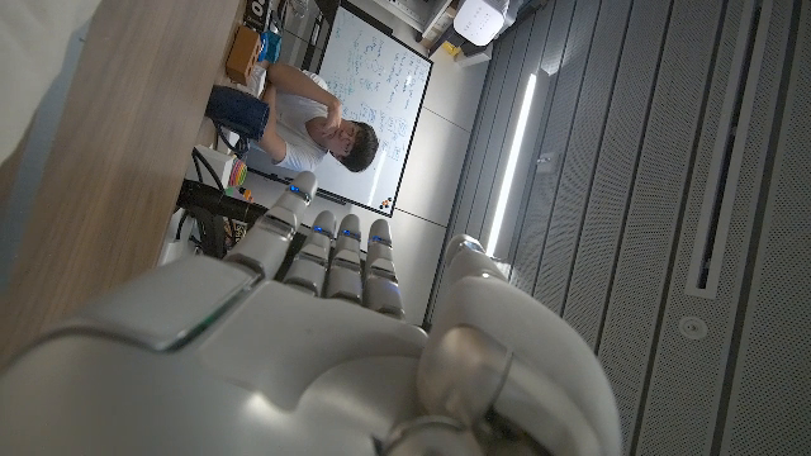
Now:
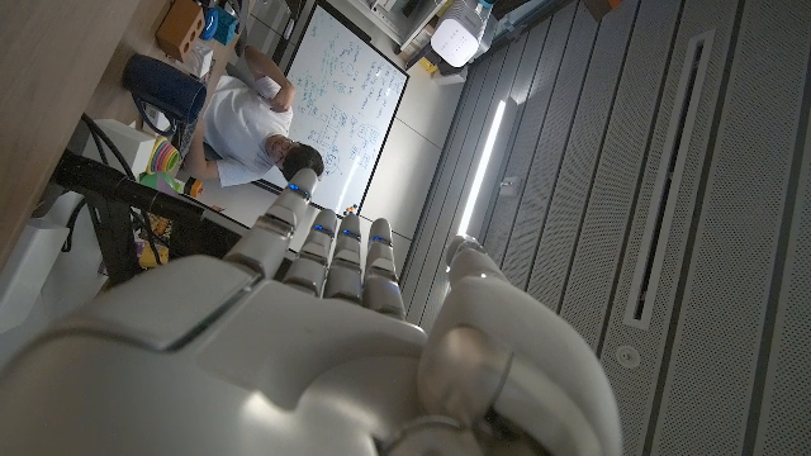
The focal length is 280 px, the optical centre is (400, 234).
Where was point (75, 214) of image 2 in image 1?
[180, 227]
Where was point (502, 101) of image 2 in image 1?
[532, 75]
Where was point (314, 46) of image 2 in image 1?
[339, 47]
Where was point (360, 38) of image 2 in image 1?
[382, 32]
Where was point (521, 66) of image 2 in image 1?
[550, 34]
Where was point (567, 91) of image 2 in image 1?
[605, 54]
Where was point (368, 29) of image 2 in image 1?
[389, 22]
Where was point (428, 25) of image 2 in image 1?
[450, 8]
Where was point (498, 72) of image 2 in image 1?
[526, 44]
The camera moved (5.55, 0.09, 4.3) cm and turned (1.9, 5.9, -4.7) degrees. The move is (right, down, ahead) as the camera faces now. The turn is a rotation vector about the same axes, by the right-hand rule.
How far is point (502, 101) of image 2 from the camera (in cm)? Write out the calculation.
Match in image 1: (532, 75)
Lens distortion: small, but non-square pixels can throw off triangulation
Estimated depth ≈ 206.5 cm
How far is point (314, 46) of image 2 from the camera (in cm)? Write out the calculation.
Match in image 1: (339, 47)
Lens distortion: small, but non-square pixels can throw off triangulation
Estimated depth ≈ 192.3 cm
